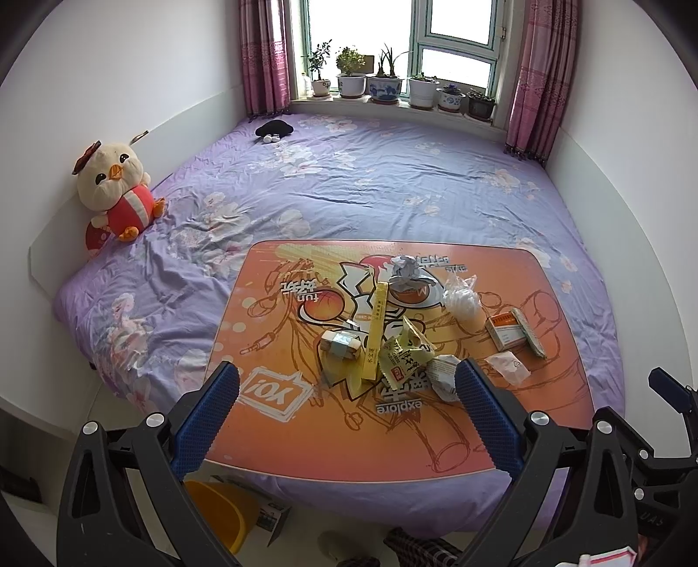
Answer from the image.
Compute the norm of the vector from the crumpled printed wrapper @ [443, 375] to the yellow-green snack wrapper @ [404, 356]. No need to be exact. Reply in plain English.
Answer: 5 cm or so.
Compute the norm of the vector from the foil sachet @ [530, 334] to the taped brown packet @ [340, 345]. No need to be exact. Reply in plain English.
Answer: 27 cm or so.
Compute the norm of the vector from the purple bed @ [371, 188] to the orange table @ [271, 419]. No need to be exact. Reply in plain English.
Answer: 97 cm or so.
Compute the norm of the vector from the long yellow strip @ [376, 332] to the grey paper ball @ [404, 273]. No need to be exact. Reply in plain English.
Answer: 10 cm or so.
Compute the norm of the vector from the small orange-and-white box @ [506, 332] to the spot at pixel [527, 163]. No need to be exact. Reply in plain English.
Answer: 152 cm or so.
Compute the norm of the vector from the spot at pixel [350, 215] to the spot at pixel [240, 168]. No need to be exact. Reply in plain English.
Answer: 72 cm or so.
From this vantage point, how far off is the long yellow strip @ [376, 332]? No need to be exact. Reply in plain English.
Answer: Close to 34 cm.
Which of the orange table @ [271, 419] and the spot at pixel [288, 116] is at the greater distance from the camera? Reply in plain English.
Answer: The spot at pixel [288, 116] lies farther out.
